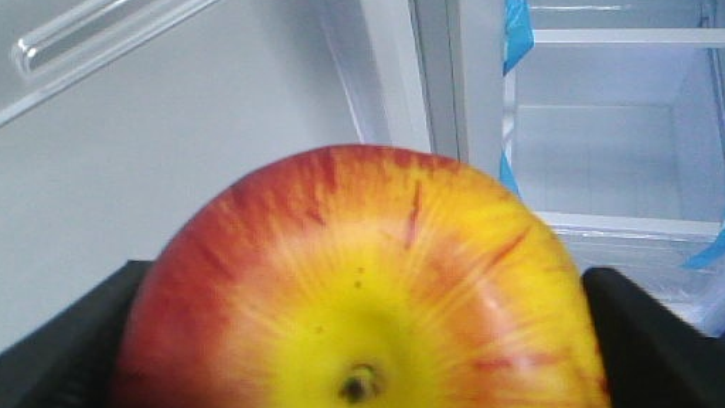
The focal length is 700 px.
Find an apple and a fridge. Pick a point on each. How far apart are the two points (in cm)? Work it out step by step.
Apple: pixel (363, 326), depth ≈ 8.9 cm
Fridge: pixel (170, 7), depth ≈ 18.6 cm
Gap across the image ≈ 7.8 cm
Depth gap = 18.6 - 8.9 = 9.7 cm
Distance = √(gap across the image² + depth gap²) = √(7.8² + 9.7²) = 12.4 cm
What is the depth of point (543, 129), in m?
1.16
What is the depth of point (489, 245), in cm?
9.3
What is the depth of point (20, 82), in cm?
17.9
